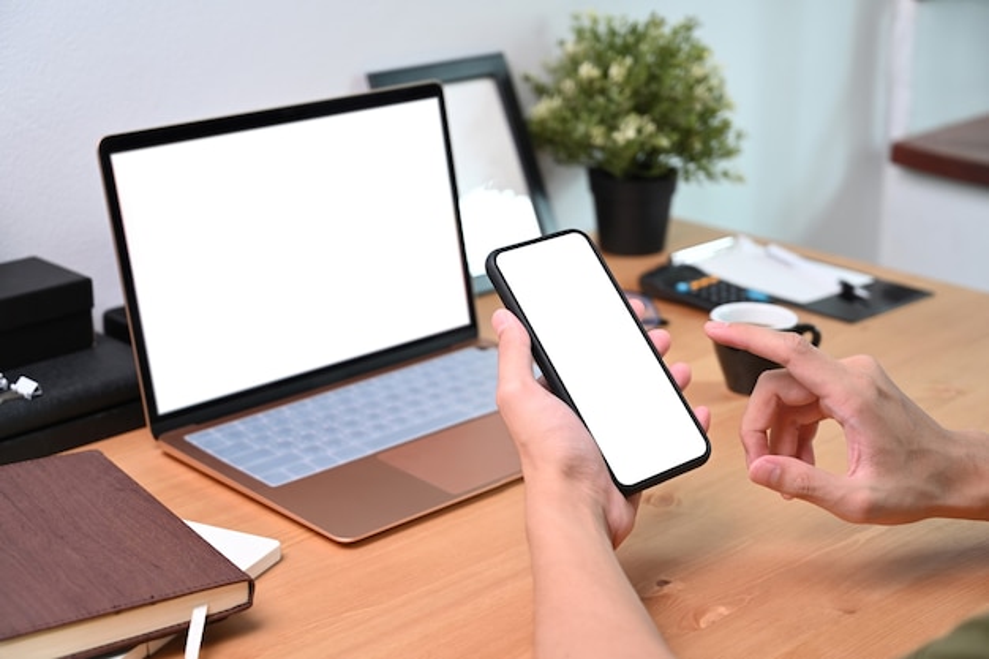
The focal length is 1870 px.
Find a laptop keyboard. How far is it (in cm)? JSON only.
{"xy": [357, 417], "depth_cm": 120.0}
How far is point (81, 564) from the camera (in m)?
0.972
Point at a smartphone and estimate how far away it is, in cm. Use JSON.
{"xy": [599, 356], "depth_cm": 103.7}
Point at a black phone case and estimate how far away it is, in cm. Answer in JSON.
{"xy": [552, 372], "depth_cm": 101.3}
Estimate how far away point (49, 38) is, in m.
1.240
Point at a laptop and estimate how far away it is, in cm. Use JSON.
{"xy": [308, 307], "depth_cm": 122.7}
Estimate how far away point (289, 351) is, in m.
1.221
